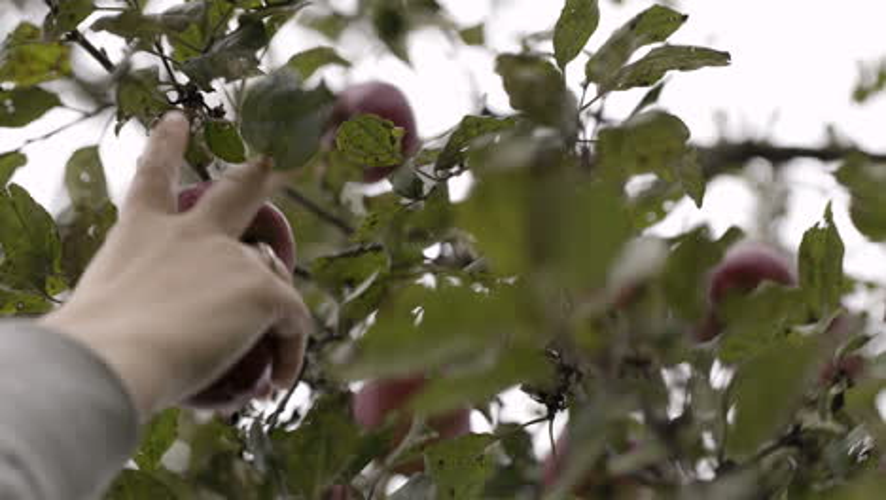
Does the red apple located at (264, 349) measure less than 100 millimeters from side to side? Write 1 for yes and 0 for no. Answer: 1
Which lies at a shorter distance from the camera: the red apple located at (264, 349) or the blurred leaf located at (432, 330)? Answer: The blurred leaf
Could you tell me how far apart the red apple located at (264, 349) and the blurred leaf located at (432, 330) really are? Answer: 19.8 centimeters
